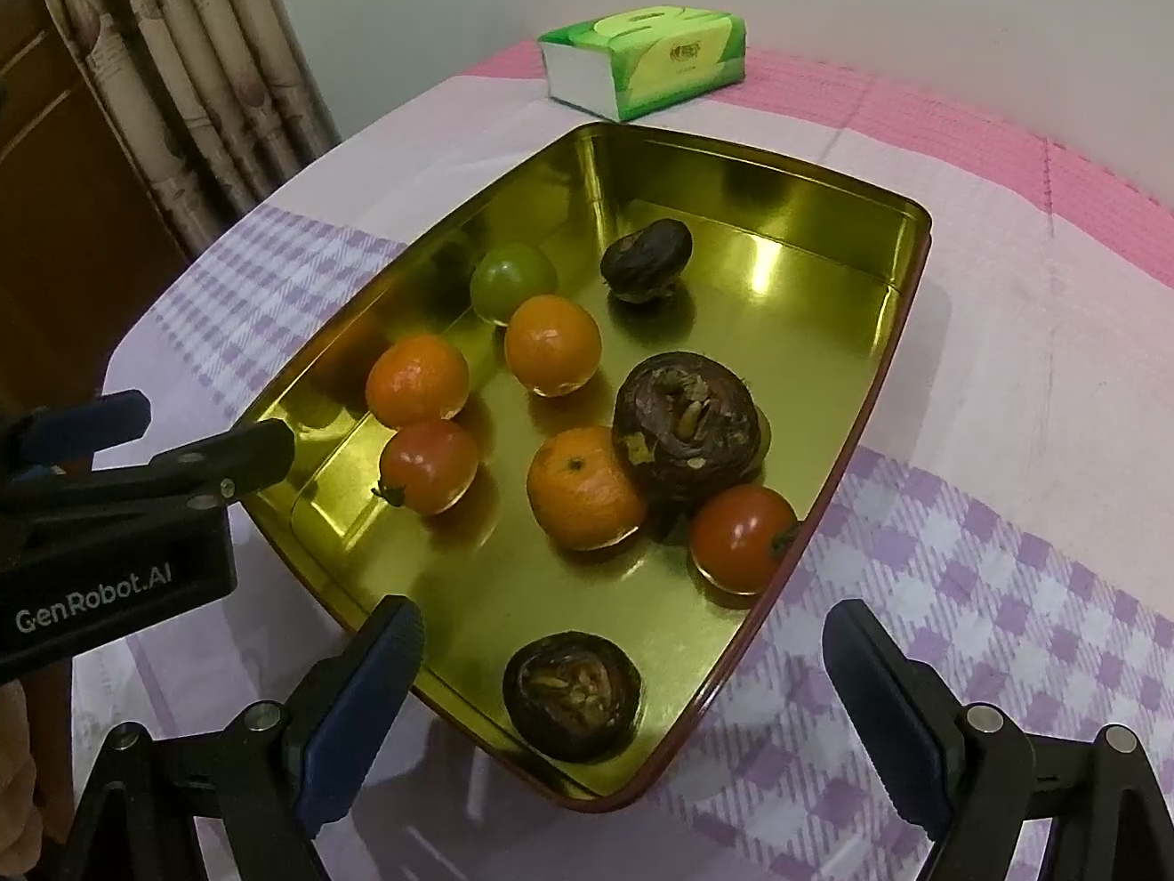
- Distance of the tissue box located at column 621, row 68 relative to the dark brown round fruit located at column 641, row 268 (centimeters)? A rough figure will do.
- 21 centimetres
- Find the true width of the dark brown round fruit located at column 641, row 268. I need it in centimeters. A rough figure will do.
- 4 centimetres
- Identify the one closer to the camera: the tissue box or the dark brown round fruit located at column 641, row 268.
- the dark brown round fruit
